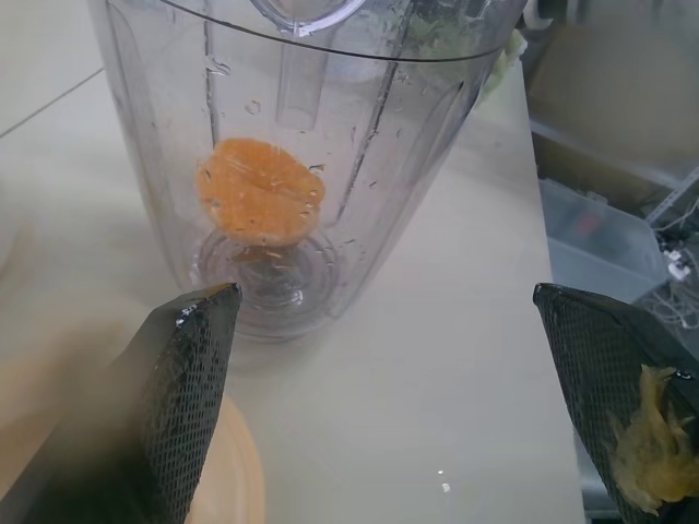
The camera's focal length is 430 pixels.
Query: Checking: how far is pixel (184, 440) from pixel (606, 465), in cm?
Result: Roughly 7.0 cm.
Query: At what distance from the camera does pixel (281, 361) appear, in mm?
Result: Roughly 202 mm.
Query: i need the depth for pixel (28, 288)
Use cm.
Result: Roughly 20.0 cm.
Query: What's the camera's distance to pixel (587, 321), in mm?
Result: Roughly 80 mm.
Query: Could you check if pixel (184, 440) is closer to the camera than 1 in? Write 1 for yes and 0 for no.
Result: 0
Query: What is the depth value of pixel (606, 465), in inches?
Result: Roughly 2.8 in.
